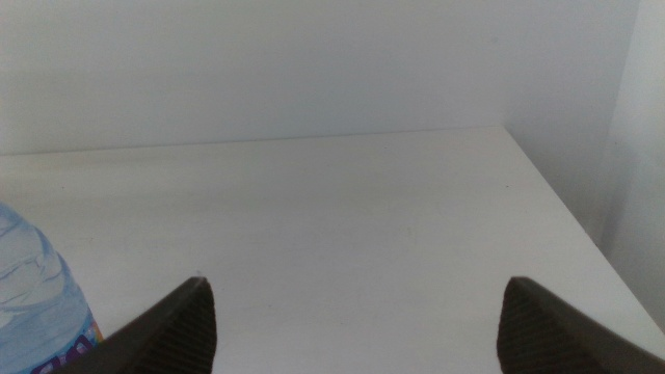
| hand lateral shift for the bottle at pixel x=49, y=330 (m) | left: 0.148 |
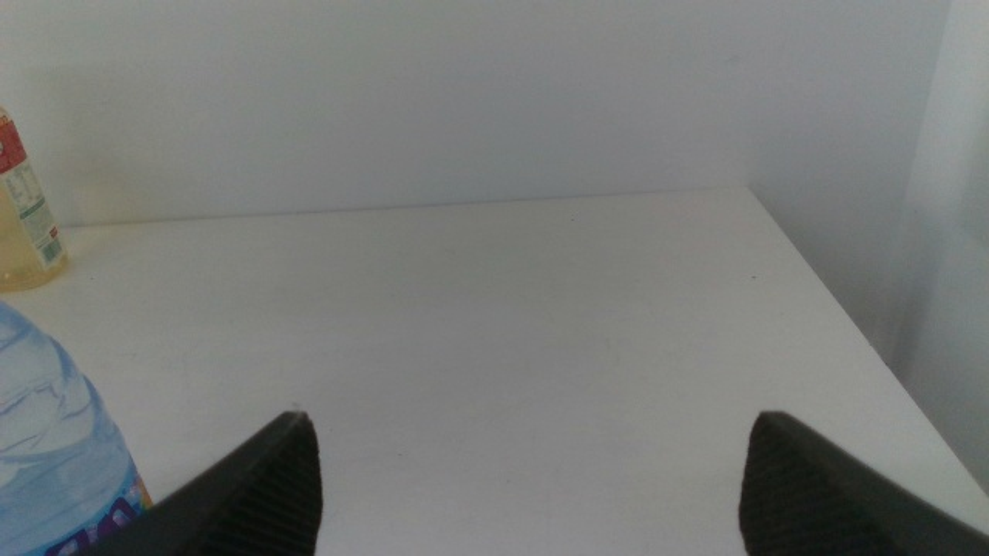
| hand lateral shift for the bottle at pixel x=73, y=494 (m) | left: 0.148 |
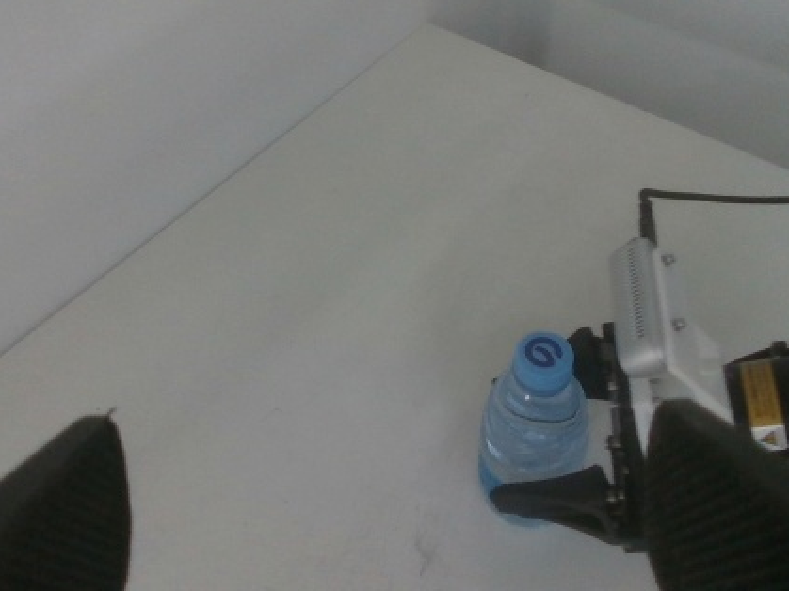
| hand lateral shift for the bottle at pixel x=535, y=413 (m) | right: 0.097 |
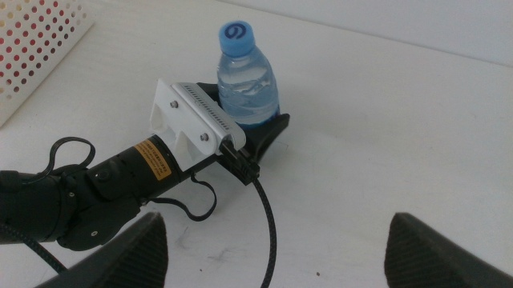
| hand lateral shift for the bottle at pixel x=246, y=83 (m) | left: 0.016 |
